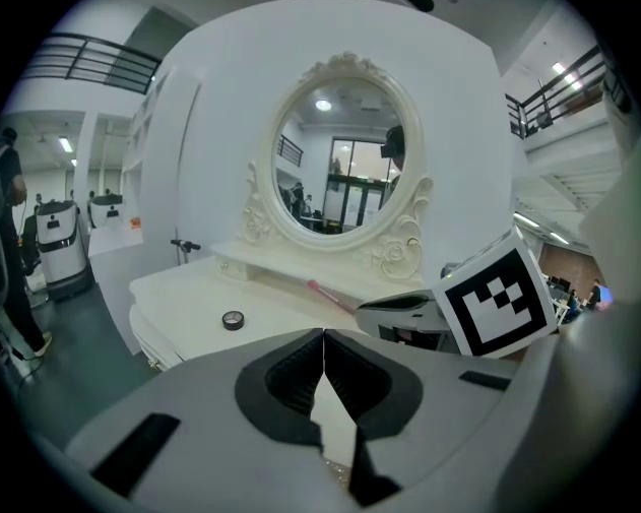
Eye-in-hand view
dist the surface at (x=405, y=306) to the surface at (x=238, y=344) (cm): 30.7
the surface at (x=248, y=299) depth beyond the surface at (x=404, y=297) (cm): 23.4
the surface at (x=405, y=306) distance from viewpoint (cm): 17.4
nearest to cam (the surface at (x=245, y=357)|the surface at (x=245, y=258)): surface at (x=245, y=357)
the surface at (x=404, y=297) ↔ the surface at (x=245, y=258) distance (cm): 45.1
